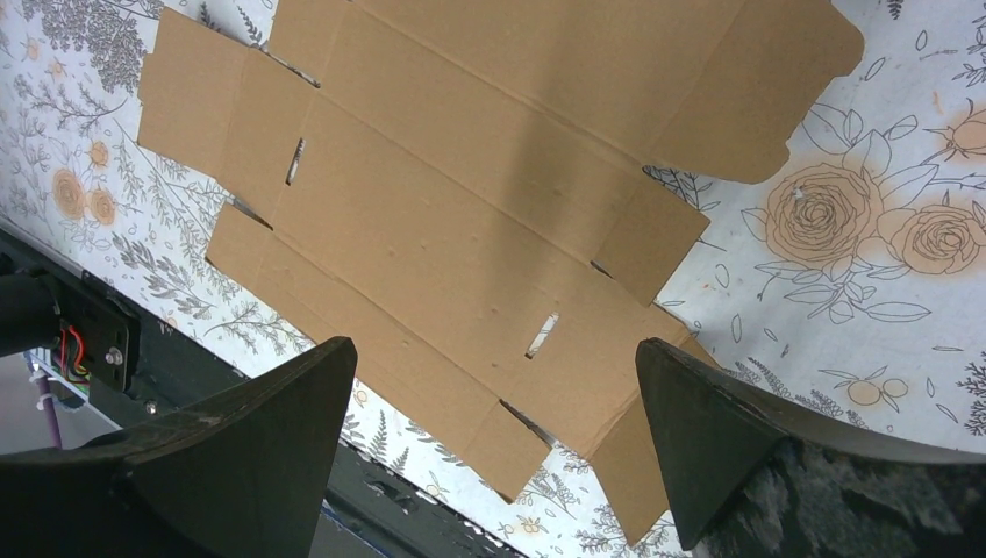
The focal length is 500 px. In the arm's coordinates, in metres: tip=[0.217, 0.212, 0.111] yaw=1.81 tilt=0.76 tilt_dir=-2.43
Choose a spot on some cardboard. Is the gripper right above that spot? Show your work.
Cardboard: pixel (480, 122)
Where the gripper would land: (583, 279)
Error right in the picture ≈ -0.053 m
Error up in the picture ≈ 0.075 m
Picture right, in the arm's axes = (cos(yaw), sin(yaw)) = (cos(1.81), sin(1.81)) = (-0.237, 0.972)
Picture up, in the arm's axes = (-sin(yaw), cos(yaw)) = (-0.972, -0.237)
Move = error right × picture right + error up × picture up = -0.053 × (-0.237, 0.972) + 0.075 × (-0.972, -0.237) = (-0.060, -0.069) m
Target = tip + move = (0.217, 0.212) + (-0.060, -0.069) = (0.157, 0.143) m
Length of the move = √((-0.060)² + (-0.069)²) = 0.091 m
Lined up (within 0.02 m)? 0.091 ≥ 0.02, so no
